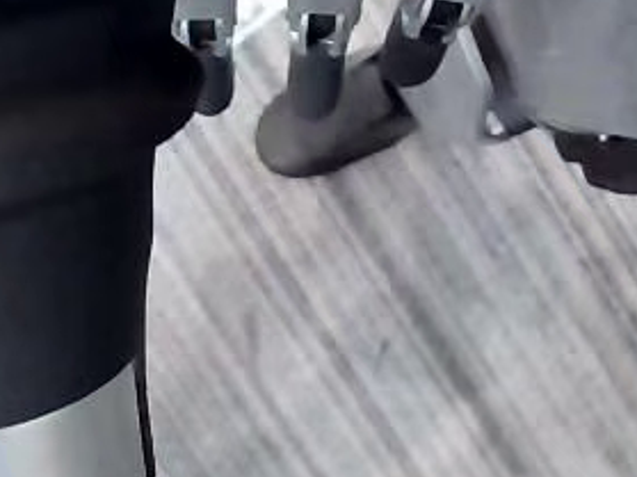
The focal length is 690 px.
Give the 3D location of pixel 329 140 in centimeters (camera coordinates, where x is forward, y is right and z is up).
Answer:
(51.8, 0.6, 7.2)

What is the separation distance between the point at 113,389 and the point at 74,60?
3.1cm

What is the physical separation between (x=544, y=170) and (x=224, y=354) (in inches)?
11.07

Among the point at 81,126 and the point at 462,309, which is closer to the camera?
the point at 81,126

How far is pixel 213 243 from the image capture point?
0.561m

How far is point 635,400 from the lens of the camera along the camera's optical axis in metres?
0.541

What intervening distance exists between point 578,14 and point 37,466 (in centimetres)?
11.5

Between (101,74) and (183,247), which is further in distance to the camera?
(183,247)

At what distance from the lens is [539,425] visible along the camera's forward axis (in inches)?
21.59

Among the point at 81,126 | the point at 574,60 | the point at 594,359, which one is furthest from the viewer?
the point at 594,359

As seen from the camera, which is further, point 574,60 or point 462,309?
point 462,309

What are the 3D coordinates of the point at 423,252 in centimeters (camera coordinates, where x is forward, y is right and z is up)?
(54.6, 7.7, -1.1)

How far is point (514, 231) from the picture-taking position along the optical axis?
53.9 cm

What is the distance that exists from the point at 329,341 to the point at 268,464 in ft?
0.388

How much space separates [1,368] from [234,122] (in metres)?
0.509

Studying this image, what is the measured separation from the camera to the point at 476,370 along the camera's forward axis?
54.9 cm

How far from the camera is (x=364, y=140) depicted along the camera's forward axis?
520mm

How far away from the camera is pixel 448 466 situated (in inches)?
21.94

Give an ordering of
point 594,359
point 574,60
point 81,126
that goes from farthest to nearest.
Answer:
point 594,359 > point 574,60 > point 81,126

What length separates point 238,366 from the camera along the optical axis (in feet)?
1.861

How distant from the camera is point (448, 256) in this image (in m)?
0.544

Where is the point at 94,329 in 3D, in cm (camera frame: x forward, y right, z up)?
(6.0, -2.0, -0.8)

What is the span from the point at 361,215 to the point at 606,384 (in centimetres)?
21.7
